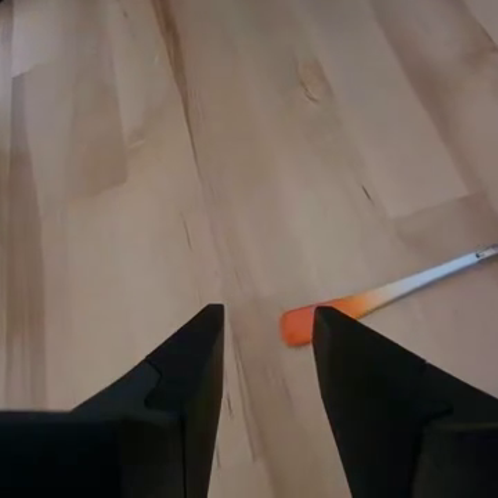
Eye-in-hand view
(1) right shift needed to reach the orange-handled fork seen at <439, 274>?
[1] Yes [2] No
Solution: 1
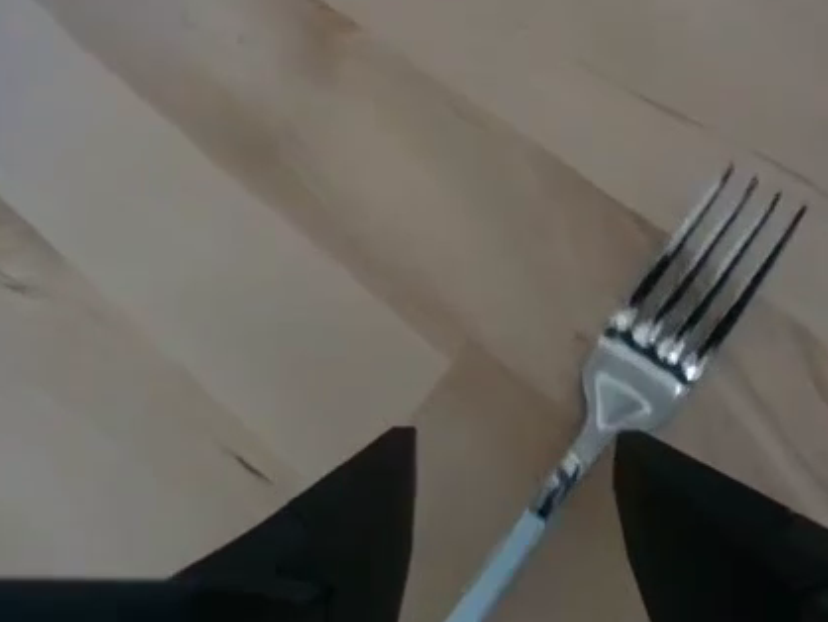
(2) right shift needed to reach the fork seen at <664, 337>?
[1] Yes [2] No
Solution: 1
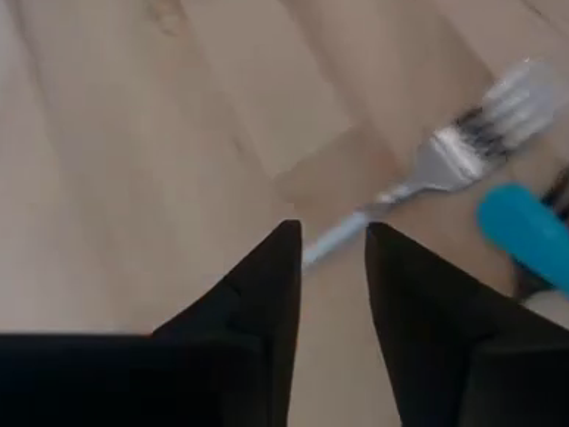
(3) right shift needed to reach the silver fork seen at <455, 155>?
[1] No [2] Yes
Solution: 2
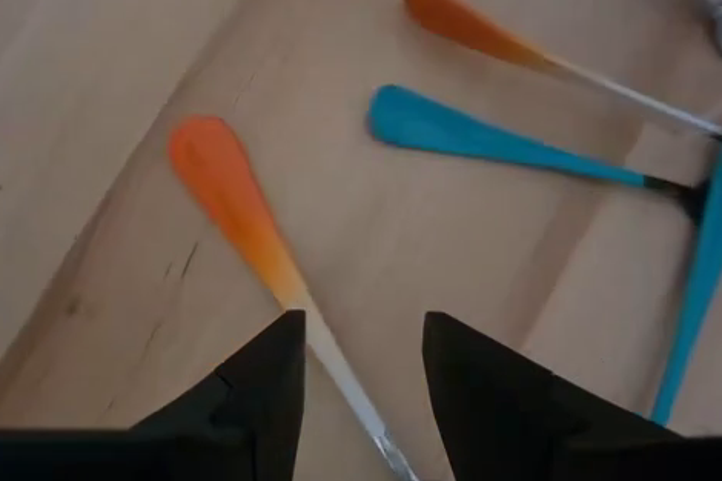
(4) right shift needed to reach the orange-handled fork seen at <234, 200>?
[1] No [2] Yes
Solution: 1
